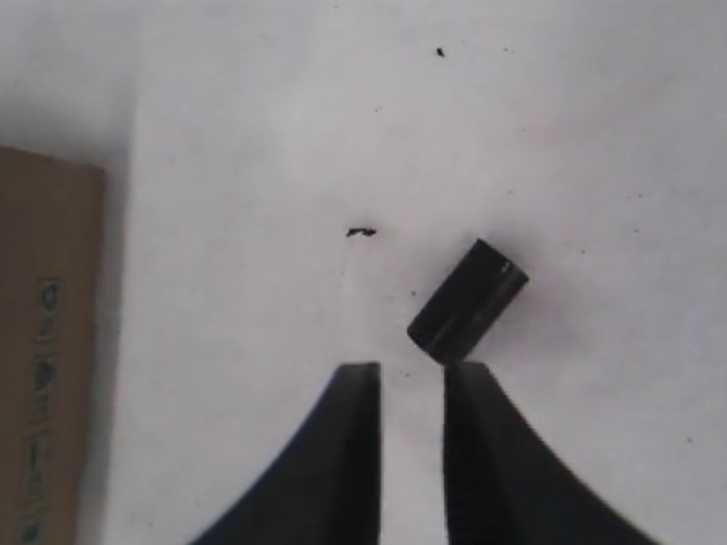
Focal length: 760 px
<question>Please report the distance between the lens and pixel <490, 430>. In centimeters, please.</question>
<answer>Depth: 9.4 centimeters.</answer>
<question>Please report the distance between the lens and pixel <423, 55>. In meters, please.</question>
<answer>The depth is 0.222 meters.</answer>
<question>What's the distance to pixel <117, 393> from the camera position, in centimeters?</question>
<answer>Roughly 24.1 centimeters.</answer>
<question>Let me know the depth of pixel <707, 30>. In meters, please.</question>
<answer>About 0.205 meters from the camera.</answer>
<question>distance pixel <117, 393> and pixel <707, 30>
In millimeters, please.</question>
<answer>I get 201 millimeters.</answer>
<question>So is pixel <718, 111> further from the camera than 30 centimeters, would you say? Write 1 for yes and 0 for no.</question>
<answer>0</answer>
